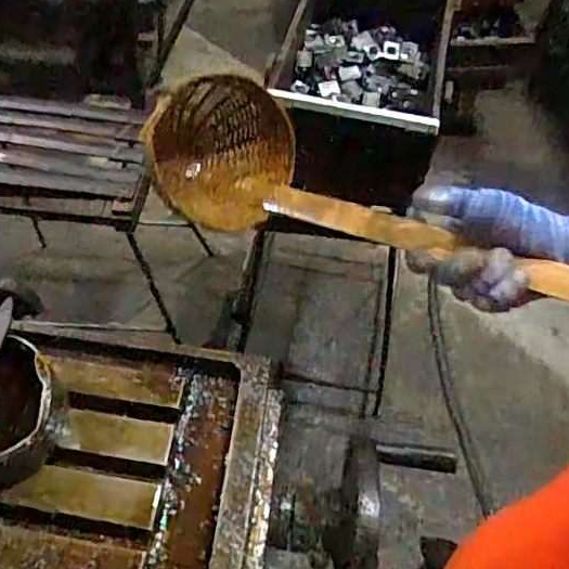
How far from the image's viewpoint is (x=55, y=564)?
0.50m

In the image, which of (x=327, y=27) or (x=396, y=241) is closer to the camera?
(x=396, y=241)

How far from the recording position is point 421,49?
984 millimetres

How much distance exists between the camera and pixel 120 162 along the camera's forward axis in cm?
108.6

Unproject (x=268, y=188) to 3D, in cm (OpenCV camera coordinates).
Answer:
(-1.5, -9.0, 56.2)

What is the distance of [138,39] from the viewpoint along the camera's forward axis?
198.2 cm

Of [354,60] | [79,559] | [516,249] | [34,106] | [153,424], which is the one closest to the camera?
[516,249]

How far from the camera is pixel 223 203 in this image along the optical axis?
1.846ft

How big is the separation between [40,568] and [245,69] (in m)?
2.29

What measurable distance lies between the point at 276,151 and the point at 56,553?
0.39 m

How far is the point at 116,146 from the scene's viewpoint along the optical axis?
3.580 feet

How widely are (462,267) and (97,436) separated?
1.117ft

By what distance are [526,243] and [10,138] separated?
3.279 ft

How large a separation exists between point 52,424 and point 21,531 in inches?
3.37

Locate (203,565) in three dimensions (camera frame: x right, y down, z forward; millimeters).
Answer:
(-67, 226, 519)

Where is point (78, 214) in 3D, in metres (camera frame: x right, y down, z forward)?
(-0.378, -0.130, 1.089)

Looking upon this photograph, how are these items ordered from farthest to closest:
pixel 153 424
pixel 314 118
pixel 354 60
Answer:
pixel 354 60 → pixel 314 118 → pixel 153 424

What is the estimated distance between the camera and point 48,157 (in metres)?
1.09

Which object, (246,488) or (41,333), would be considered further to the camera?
(41,333)

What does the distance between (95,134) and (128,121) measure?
6.6 centimetres

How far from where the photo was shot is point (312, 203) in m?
0.54

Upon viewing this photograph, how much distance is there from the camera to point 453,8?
0.95 metres

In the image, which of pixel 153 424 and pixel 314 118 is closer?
pixel 153 424
